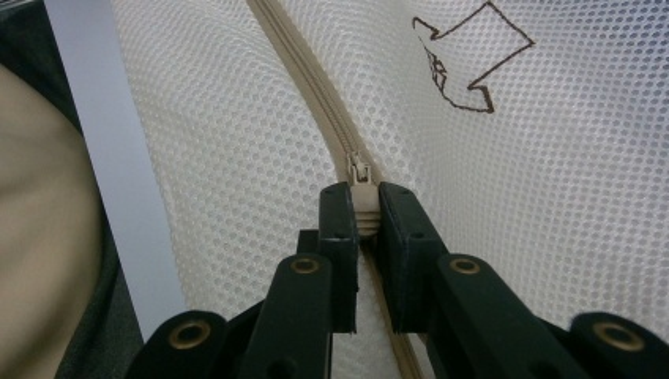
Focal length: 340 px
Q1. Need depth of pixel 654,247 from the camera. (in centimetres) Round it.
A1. 14 centimetres

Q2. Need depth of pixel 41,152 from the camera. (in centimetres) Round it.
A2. 21 centimetres

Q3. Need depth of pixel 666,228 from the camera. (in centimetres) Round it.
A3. 14 centimetres

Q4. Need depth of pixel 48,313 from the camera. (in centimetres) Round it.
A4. 19 centimetres

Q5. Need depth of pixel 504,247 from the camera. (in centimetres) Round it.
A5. 16 centimetres

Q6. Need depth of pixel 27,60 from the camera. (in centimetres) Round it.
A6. 25 centimetres

